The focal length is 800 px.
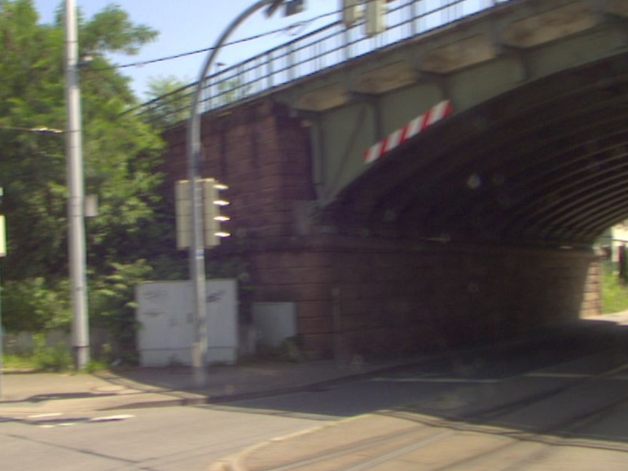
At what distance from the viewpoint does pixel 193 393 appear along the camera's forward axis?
41.9ft

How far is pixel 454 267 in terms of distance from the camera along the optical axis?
24509mm

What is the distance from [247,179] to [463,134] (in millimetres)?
5001

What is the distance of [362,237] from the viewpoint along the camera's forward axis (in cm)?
1952

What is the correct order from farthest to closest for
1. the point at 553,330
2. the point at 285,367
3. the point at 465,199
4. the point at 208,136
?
the point at 553,330
the point at 465,199
the point at 208,136
the point at 285,367

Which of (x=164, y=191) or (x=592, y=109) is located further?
(x=164, y=191)

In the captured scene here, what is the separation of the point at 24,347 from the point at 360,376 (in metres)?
7.14

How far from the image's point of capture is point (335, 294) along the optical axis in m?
18.5

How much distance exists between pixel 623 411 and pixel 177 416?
549 centimetres

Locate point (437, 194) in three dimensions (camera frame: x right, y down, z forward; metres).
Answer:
(3.16, -1.01, 22.09)

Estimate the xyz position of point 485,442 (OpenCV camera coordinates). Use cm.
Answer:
(161, 191, 790)

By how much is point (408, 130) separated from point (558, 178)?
9471 mm

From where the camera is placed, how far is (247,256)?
19.4m

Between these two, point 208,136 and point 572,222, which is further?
point 572,222

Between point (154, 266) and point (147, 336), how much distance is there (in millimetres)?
3304

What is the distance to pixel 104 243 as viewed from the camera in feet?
61.2

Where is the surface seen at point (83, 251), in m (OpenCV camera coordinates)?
(-4.61, 0.27, 15.54)

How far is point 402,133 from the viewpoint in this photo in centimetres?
1657

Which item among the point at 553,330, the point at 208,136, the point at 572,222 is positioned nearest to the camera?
the point at 208,136

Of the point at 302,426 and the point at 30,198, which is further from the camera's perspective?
the point at 30,198

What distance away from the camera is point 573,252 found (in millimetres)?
34384

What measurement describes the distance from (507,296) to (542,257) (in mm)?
4134

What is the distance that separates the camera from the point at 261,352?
17388 mm
